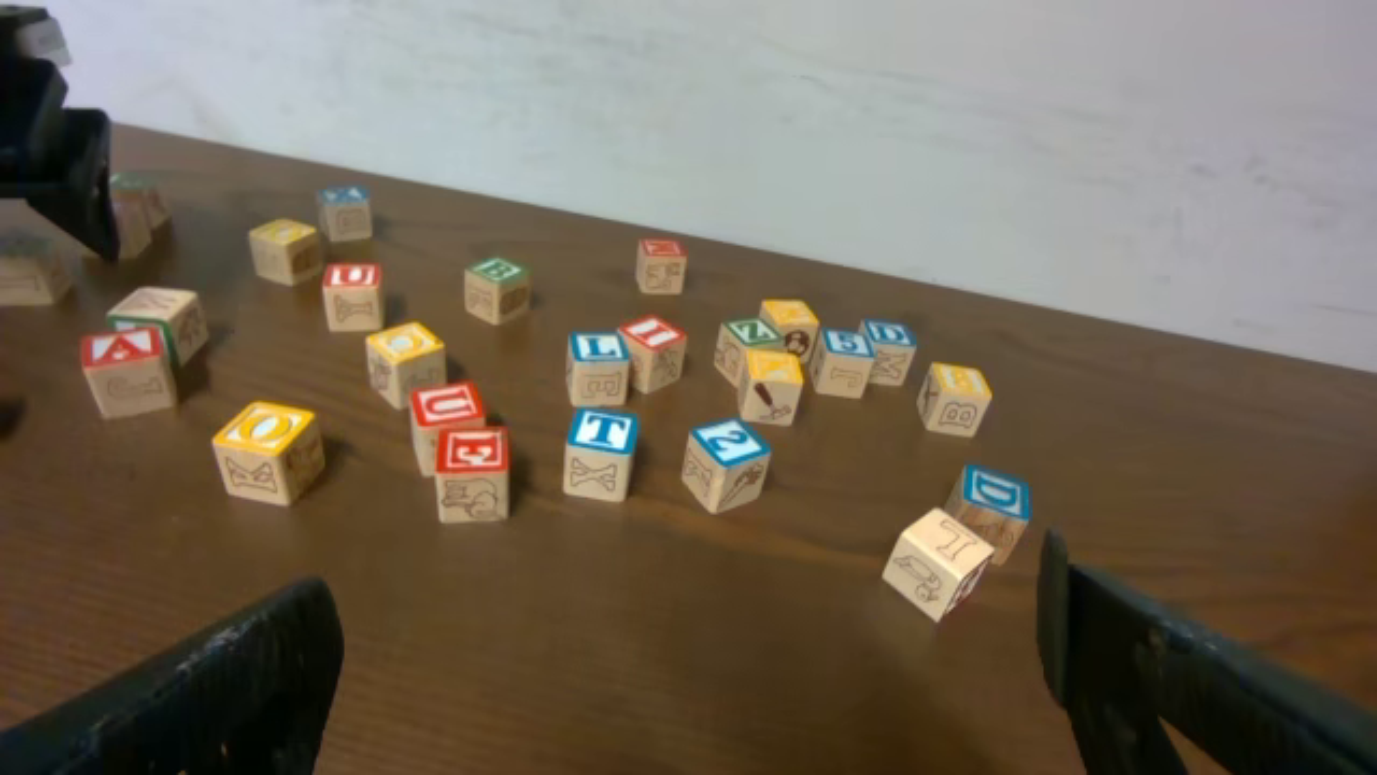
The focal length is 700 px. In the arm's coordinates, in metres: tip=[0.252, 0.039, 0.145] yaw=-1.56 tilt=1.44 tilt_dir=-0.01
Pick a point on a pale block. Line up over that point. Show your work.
Pale block: pixel (599, 444)
Where the gripper would land: below the image
Gap right in the image ≈ -0.025 m
Gap up in the image ≈ 0.188 m
Image right, in the arm's axes = (cos(yaw), sin(yaw)) = (cos(-1.56), sin(-1.56)) = (0.011, -1.000)
Image up, in the arm's axes = (-sin(yaw), cos(yaw)) = (1.000, 0.011)
Move = gap right × image right + gap up × image up = -0.025 × (0.011, -1.000) + 0.188 × (1.000, 0.011) = (0.188, 0.027) m
Target = tip + move = (0.252, 0.039) + (0.188, 0.027) = (0.440, 0.066) m
Distance to move = √(0.188² + 0.027²) = 0.190 m
Already lined up (within 0.02 m)? 0.190 ≥ 0.02, so no
